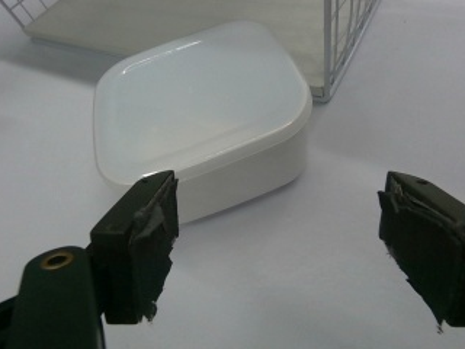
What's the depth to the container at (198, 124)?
About 175 mm
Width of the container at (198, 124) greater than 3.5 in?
Yes
